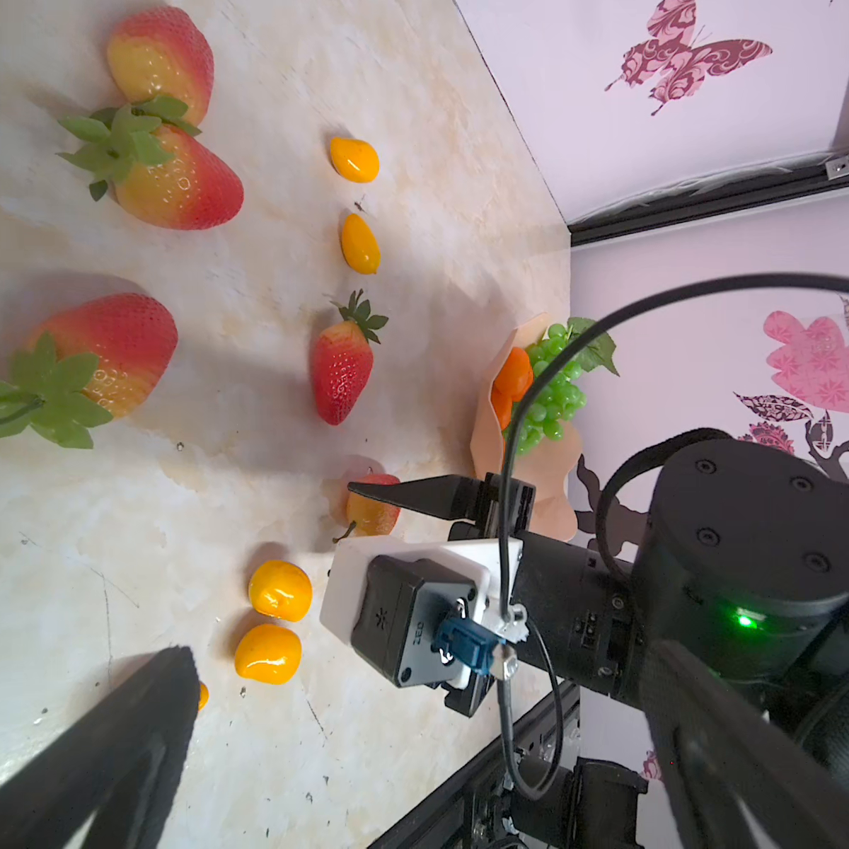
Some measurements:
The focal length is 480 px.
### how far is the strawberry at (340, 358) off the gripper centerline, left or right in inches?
1.7in left

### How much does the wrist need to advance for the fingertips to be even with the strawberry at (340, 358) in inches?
7.8in

